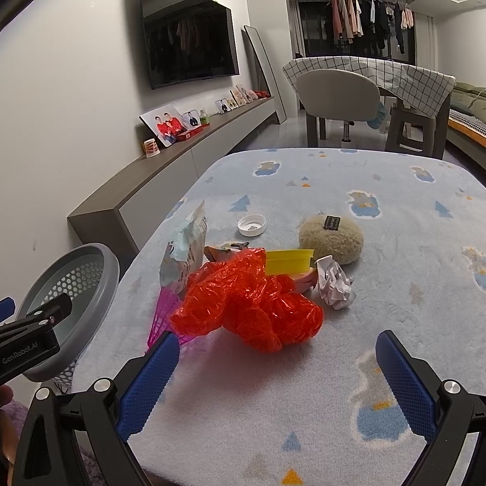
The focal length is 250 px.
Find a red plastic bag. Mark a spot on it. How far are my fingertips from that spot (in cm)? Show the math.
Where the fingertips would meet: at (279, 339), depth ≈ 12.9 cm
Red plastic bag: at (233, 295), depth ≈ 15.8 cm
Ahead = object depth − fingertip depth = 15.8 − 12.9 = 2.9 cm
Right of the fingertips ≈ -3.0 cm
Down from the fingertips ≈ -2.1 cm
Total distance = √(ahead² + right² + down²) = √(2.9² + (-3.0)² + (-2.1)²) = 4.7 cm
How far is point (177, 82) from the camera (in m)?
1.057
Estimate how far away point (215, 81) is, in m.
1.577
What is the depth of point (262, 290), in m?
0.172
